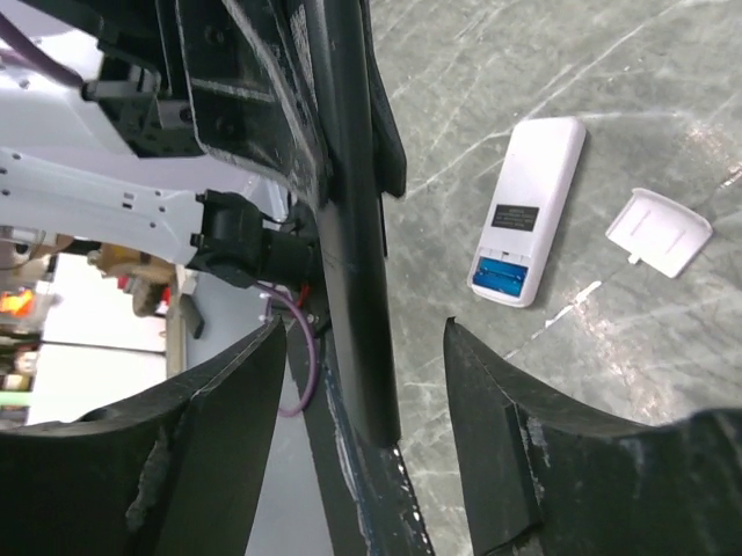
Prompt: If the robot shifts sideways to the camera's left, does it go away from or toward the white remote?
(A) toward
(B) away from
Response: B

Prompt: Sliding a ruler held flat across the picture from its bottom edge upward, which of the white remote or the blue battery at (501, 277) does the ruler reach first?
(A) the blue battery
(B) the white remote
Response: A

